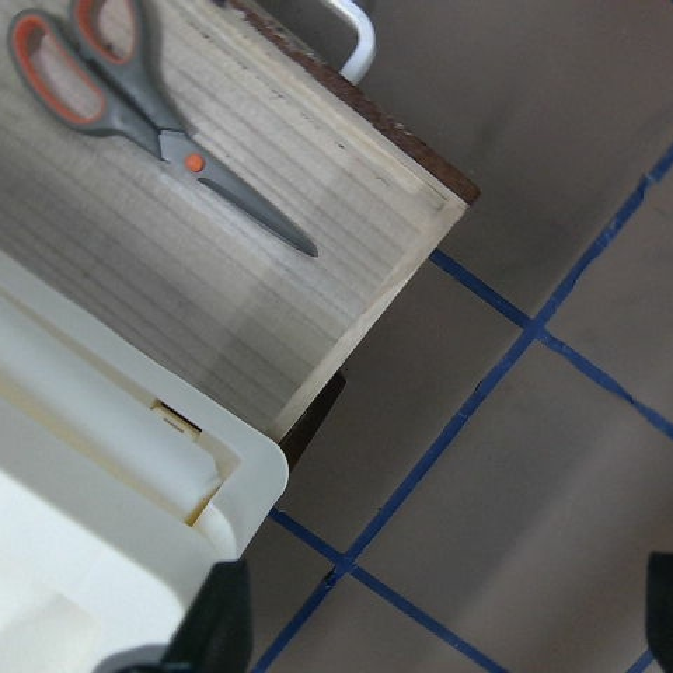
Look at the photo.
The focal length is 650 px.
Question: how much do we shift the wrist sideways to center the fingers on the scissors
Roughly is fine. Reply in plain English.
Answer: Maybe 6 inches left.

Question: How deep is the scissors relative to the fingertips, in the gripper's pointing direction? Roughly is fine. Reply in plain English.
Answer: Still 8 inches.

